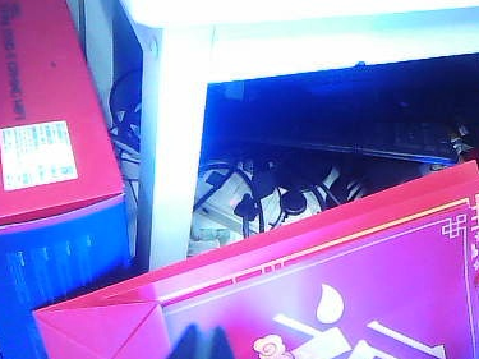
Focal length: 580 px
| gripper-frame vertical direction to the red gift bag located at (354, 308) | down |
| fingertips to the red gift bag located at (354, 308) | 0.440m |
